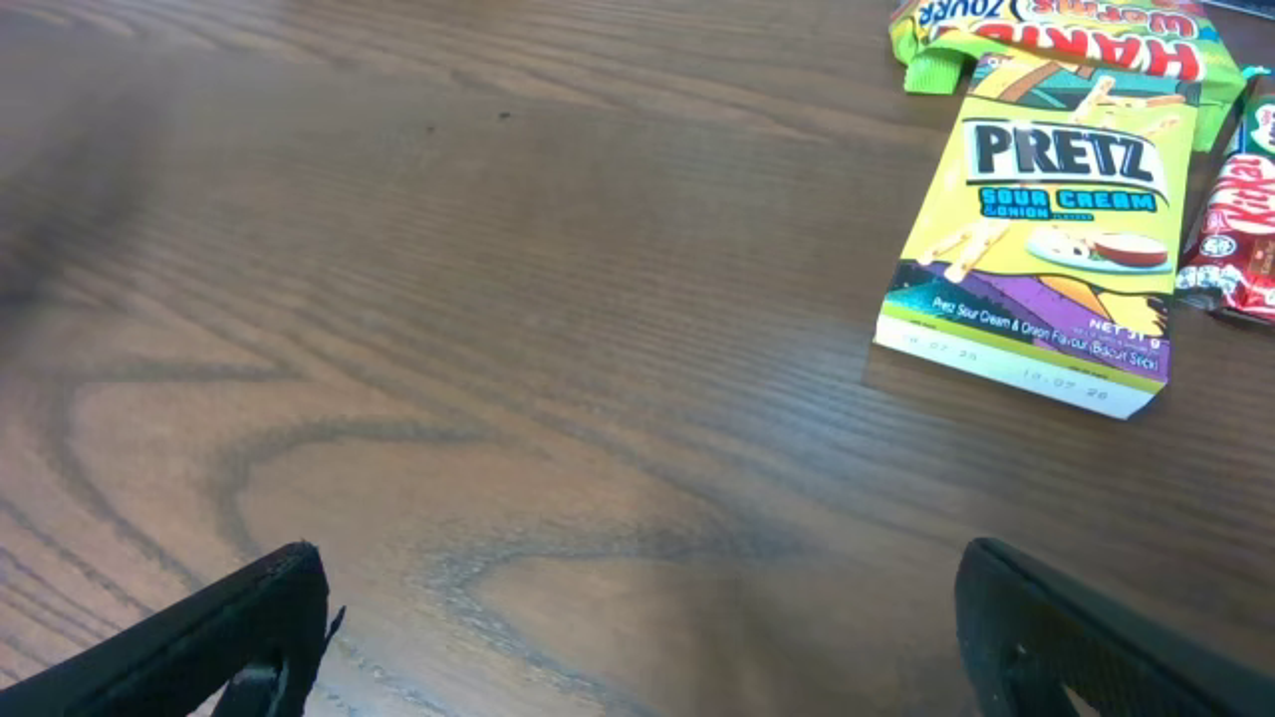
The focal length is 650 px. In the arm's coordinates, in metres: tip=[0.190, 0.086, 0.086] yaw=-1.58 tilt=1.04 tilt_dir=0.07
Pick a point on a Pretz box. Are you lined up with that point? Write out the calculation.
Pretz box: pixel (1050, 230)
Where the gripper would land, going straight down: (674, 688)
Gap right in the picture ≈ 0.126 m
Gap up in the picture ≈ 0.127 m
Picture right, in the arm's axes = (cos(yaw), sin(yaw)) = (cos(-1.58), sin(-1.58)) = (-0.009, -1.000)
Picture up, in the arm's axes = (-sin(yaw), cos(yaw)) = (1.000, -0.009)
Move = gap right × picture right + gap up × picture up = 0.126 × (-0.009, -1.000) + 0.127 × (1.000, -0.009) = (0.126, -0.127) m
New position = tip + move = (0.190, 0.086) + (0.126, -0.127) = (0.316, -0.041) m
Distance to move = √(0.126² + (-0.127)²) = 0.179 m
Lined up (within 0.02 m)? 0.179 ≥ 0.02, so no
